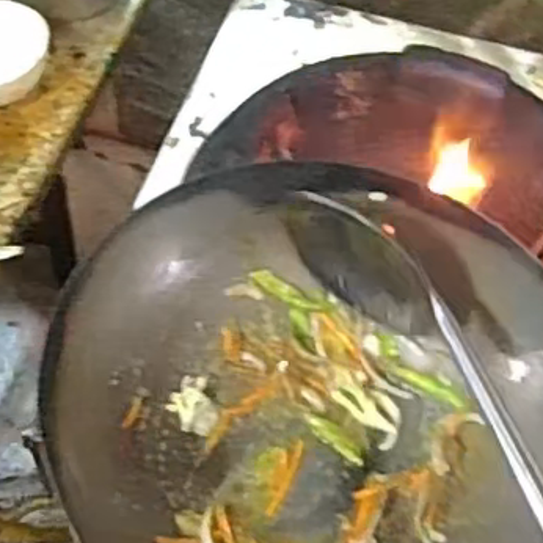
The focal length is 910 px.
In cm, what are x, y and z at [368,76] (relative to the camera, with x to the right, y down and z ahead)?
(9.0, -18.2, 84.9)

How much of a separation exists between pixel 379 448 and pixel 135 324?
0.18 meters

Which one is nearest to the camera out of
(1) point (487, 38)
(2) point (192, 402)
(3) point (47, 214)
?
(2) point (192, 402)

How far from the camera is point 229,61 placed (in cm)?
90.2

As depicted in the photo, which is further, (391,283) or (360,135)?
(360,135)

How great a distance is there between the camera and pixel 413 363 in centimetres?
65.5

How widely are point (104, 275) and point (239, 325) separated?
0.11m

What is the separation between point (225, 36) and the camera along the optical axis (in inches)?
36.22

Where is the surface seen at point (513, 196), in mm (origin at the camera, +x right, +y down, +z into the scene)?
(222, -70, 860)

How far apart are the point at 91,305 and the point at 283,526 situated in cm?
18.5

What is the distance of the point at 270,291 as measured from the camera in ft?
2.15

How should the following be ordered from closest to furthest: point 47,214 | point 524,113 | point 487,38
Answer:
point 524,113, point 487,38, point 47,214

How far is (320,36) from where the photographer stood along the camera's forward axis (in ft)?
3.03

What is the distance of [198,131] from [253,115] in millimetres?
74

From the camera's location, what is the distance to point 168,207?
0.61 m

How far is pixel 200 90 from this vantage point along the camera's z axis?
2.874 ft

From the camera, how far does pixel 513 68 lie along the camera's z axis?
3.040ft

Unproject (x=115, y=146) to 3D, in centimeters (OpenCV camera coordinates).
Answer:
(-22.4, -17.9, 129.1)

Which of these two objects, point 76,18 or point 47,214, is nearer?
point 76,18

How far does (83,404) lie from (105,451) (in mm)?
31

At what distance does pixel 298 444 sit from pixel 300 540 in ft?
0.21

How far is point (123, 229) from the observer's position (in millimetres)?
591

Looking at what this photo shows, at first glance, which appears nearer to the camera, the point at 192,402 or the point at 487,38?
the point at 192,402
